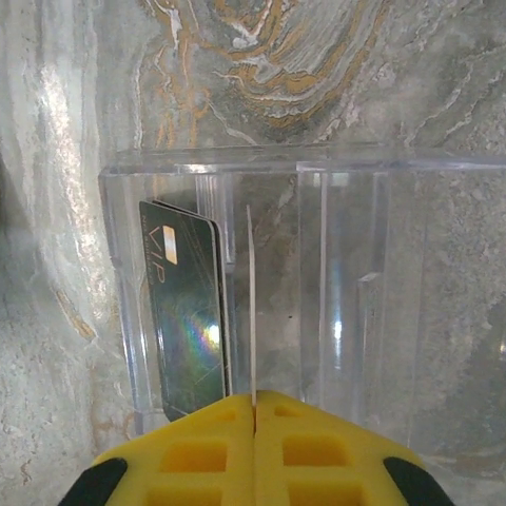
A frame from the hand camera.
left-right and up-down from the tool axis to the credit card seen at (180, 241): 1.9 centimeters left, 2.6 centimeters up
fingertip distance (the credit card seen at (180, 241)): 4.8 centimeters
